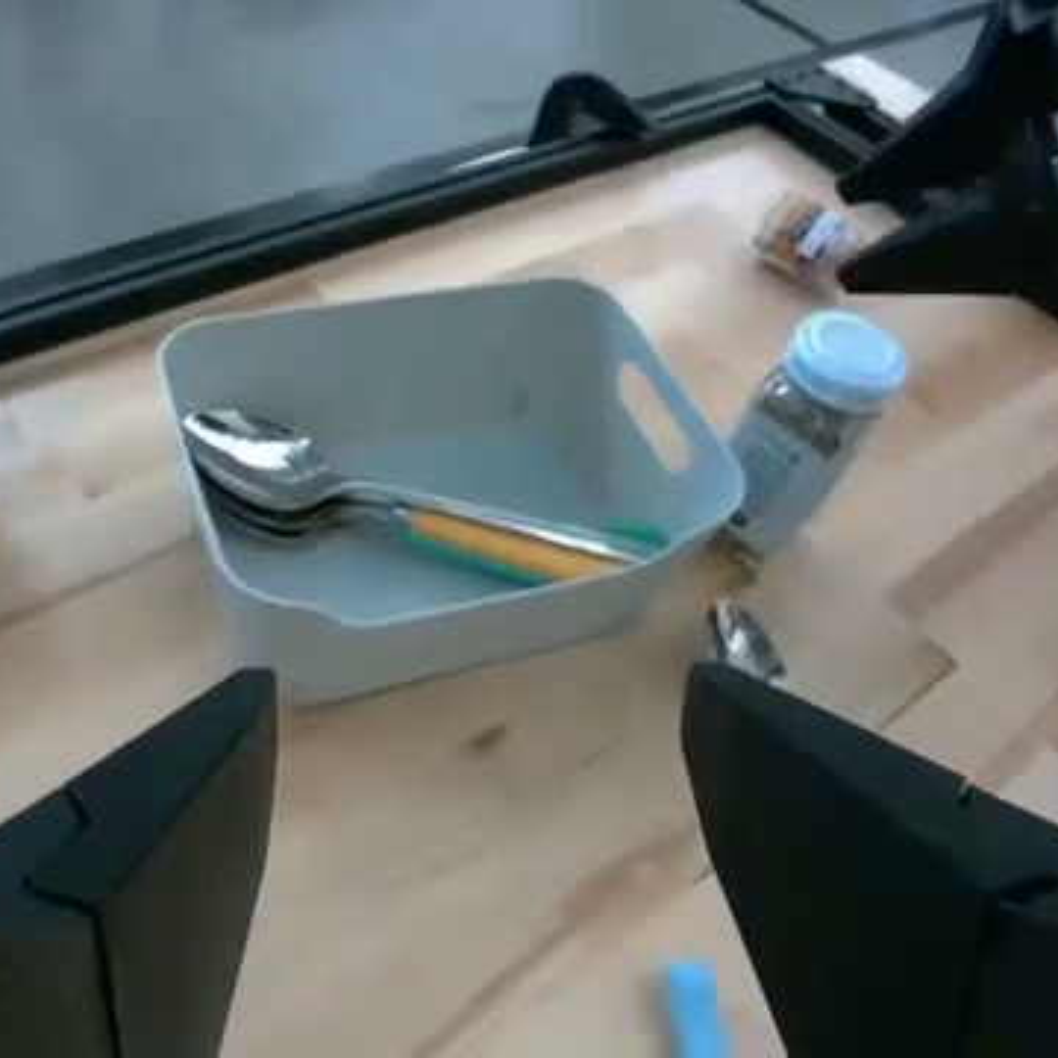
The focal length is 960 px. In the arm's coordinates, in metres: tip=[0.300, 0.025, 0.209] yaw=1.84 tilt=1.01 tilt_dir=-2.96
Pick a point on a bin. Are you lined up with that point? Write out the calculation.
Bin: at (433, 621)
Going straight down, the gripper lands at: (334, 1056)
Error right in the picture ≈ 0.025 m
Error up in the picture ≈ 0.126 m
Picture right, in the arm's axes = (cos(yaw), sin(yaw)) = (cos(1.84), sin(1.84)) = (-0.266, 0.964)
Picture up, in the arm's axes = (-sin(yaw), cos(yaw)) = (-0.964, -0.266)
Move = error right * picture right + error up * picture up = 0.025 * (-0.266, 0.964) + 0.126 * (-0.964, -0.266) = (-0.128, -0.009) m
New position = tip + move = (0.300, 0.025) + (-0.128, -0.009) = (0.172, 0.016) m
Distance to move = sqrt((-0.128)^2 + (-0.009)^2) = 0.128 m
Lined up (within 0.02 m)? 0.128 >= 0.02, so no
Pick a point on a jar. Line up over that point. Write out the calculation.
Jar: at (812, 427)
Going straight down, the gripper lands at: (334, 1056)
Error right in the picture ≈ 0.171 m
Error up in the picture ≈ 0.208 m
Picture right, in the arm's axes = (cos(yaw), sin(yaw)) = (cos(1.84), sin(1.84)) = (-0.266, 0.964)
Picture up, in the arm's axes = (-sin(yaw), cos(yaw)) = (-0.964, -0.266)
Move = error right * picture right + error up * picture up = 0.171 * (-0.266, 0.964) + 0.208 * (-0.964, -0.266) = (-0.246, 0.110) m
New position = tip + move = (0.300, 0.025) + (-0.246, 0.110) = (0.054, 0.135) m
Distance to move = sqrt((-0.246)^2 + 0.110^2) = 0.269 m
Already lined up (within 0.02 m)? 0.269 >= 0.02, so no
